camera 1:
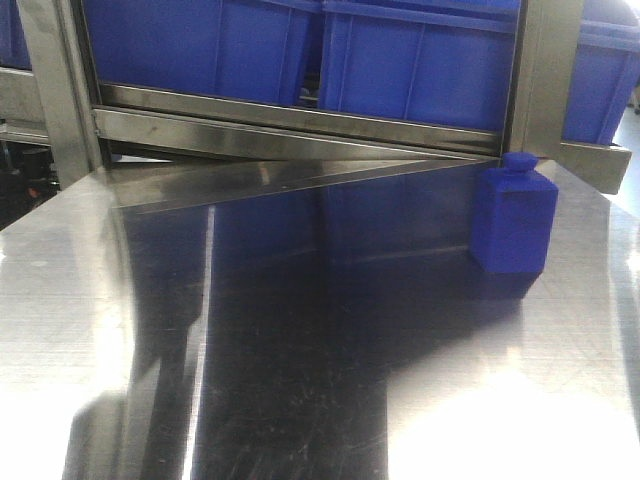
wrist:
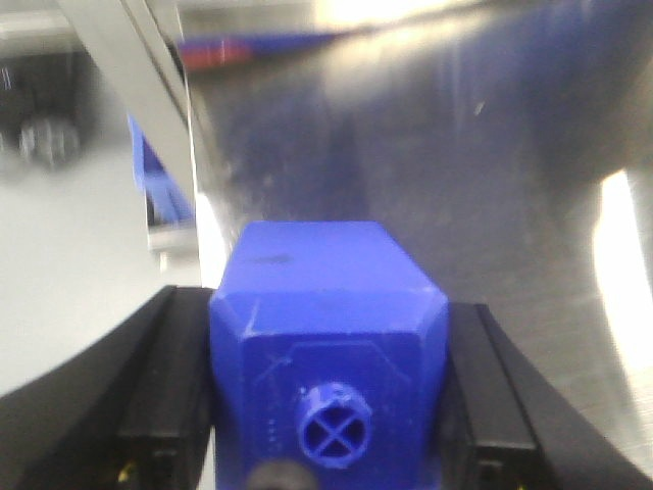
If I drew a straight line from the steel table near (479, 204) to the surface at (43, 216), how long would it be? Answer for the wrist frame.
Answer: 1320 mm
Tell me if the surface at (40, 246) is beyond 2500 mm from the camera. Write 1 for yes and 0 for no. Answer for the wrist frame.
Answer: 0
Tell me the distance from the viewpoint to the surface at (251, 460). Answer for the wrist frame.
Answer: 87 mm
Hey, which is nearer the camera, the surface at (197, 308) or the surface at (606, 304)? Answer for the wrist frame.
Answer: The surface at (197, 308)
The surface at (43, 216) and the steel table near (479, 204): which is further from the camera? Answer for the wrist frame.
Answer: The surface at (43, 216)
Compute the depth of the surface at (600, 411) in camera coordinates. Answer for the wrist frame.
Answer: 326 mm
